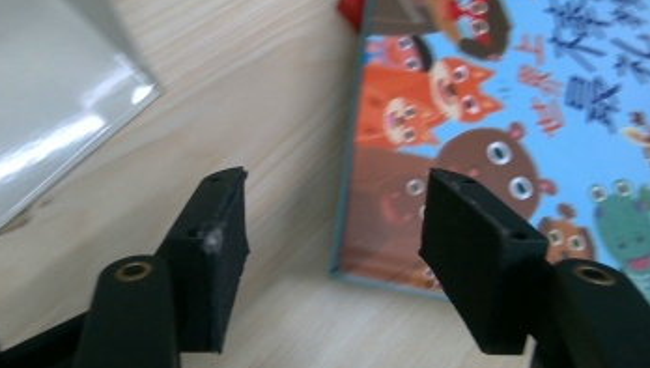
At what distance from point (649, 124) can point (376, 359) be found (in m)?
0.165

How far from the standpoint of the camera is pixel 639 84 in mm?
202

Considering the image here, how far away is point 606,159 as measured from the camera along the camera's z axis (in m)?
0.181

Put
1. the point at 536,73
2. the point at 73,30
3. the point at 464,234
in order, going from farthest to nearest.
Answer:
the point at 536,73
the point at 73,30
the point at 464,234

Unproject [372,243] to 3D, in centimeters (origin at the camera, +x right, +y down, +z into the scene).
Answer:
(1.6, 2.0, 13.8)

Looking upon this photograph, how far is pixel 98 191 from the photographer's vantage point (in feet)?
0.479

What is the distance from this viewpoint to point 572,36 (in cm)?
19.8

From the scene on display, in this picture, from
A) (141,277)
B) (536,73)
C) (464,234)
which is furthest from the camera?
(536,73)

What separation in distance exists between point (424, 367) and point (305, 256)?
66 millimetres

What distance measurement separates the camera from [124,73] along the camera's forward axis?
15.9 centimetres

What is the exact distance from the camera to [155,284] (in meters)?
0.063

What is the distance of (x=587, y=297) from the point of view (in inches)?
2.48

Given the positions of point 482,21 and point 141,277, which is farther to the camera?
point 482,21

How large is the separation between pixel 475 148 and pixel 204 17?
13.0cm

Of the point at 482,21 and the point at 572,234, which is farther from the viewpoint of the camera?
the point at 482,21

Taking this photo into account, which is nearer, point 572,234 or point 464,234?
point 464,234

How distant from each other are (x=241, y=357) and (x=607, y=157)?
0.173 meters

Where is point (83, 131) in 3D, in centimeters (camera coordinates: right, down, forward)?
(-9.3, -2.0, 14.9)

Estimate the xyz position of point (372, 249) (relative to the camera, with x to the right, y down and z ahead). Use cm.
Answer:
(1.6, 2.2, 13.8)

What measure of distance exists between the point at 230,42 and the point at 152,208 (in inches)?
3.23

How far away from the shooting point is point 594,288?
0.213ft

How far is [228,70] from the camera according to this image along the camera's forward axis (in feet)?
0.573
